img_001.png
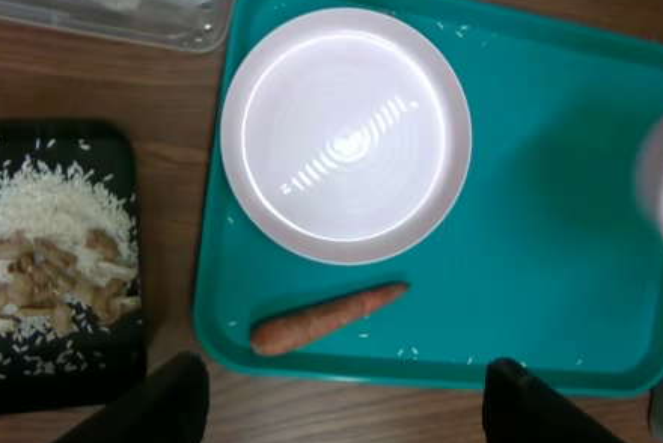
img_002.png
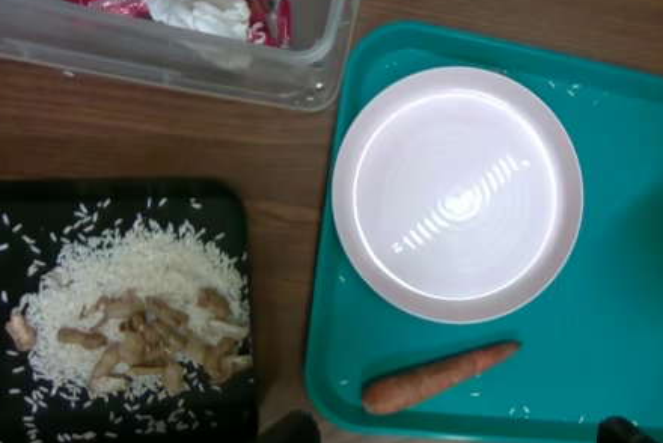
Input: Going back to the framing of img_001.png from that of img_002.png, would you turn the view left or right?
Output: Right.
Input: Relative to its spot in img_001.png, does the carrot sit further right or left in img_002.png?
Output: Right.
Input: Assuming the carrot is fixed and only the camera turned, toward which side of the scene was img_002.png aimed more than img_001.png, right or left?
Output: Left.
